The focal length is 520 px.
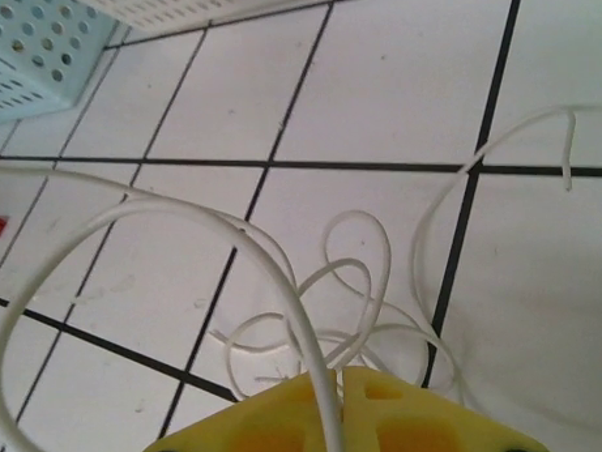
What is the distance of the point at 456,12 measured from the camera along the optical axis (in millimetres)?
218

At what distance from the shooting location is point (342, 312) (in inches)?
7.33

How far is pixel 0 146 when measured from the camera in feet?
1.42

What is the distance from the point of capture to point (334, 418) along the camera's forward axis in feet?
0.23

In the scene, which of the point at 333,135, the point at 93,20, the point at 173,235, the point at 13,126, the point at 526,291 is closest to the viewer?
the point at 526,291

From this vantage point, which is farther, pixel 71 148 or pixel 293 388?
pixel 71 148

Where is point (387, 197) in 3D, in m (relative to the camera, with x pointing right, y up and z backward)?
(0.033, 0.011, -0.197)

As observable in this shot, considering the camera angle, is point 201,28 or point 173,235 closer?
point 173,235

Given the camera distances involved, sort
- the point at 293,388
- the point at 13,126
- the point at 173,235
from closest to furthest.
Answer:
the point at 293,388, the point at 173,235, the point at 13,126

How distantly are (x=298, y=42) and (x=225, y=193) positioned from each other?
0.300ft

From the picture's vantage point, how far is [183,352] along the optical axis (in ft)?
0.73

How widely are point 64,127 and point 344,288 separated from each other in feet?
0.94

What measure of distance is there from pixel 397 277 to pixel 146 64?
0.26 metres

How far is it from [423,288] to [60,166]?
28.4cm

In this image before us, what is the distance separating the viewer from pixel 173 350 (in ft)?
0.74

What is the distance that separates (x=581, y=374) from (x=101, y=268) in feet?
0.77

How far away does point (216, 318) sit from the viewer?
219 millimetres

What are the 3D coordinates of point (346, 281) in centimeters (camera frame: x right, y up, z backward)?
(1.7, -2.0, -19.1)

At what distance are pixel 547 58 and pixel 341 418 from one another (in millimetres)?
165

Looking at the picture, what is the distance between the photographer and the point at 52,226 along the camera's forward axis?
0.33 meters

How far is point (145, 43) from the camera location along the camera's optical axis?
1.222 ft

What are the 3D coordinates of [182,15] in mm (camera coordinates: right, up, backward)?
(-74, 131, -320)

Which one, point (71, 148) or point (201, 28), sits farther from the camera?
point (71, 148)
